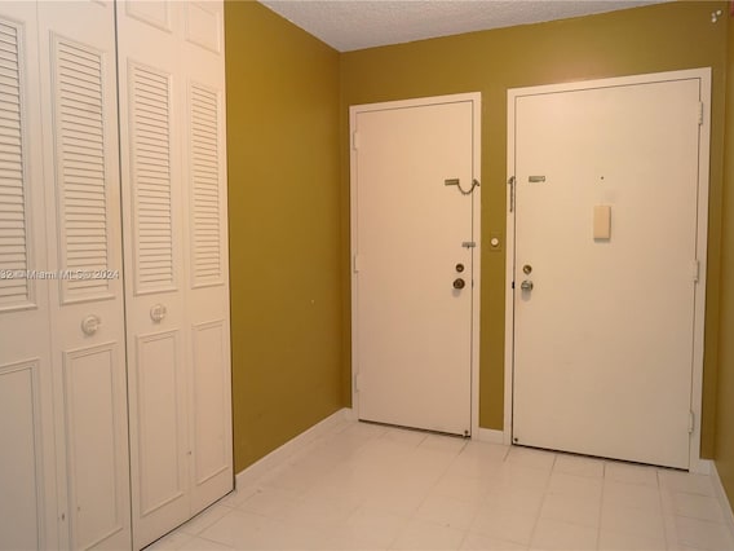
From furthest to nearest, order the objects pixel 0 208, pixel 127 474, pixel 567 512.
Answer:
pixel 567 512 → pixel 127 474 → pixel 0 208

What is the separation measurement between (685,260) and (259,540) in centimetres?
251

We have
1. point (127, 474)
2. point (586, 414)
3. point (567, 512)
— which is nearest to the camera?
point (127, 474)

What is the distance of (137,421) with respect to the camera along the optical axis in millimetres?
2080

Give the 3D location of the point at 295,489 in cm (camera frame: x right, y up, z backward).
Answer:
(-36, -108, -266)

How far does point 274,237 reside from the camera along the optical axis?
290cm

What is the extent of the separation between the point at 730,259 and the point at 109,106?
9.03 feet

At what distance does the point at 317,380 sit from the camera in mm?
3369

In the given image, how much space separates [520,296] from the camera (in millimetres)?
3129

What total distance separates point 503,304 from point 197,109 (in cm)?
201

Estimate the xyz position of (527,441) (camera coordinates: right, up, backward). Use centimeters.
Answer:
(97, -100, -317)

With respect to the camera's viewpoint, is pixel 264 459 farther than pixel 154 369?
Yes

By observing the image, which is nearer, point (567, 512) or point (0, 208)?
point (0, 208)

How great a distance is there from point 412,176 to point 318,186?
0.60 metres

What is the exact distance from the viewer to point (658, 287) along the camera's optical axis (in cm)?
283

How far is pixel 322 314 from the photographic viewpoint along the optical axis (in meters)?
3.41

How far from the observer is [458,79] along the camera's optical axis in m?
3.21

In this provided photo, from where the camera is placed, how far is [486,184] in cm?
317

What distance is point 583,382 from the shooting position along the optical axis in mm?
3013

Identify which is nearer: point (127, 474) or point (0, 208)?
point (0, 208)

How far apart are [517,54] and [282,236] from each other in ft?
5.66

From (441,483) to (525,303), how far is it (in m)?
1.14

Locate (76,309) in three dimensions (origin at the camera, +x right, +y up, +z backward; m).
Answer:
(-1.01, -0.12, -1.83)
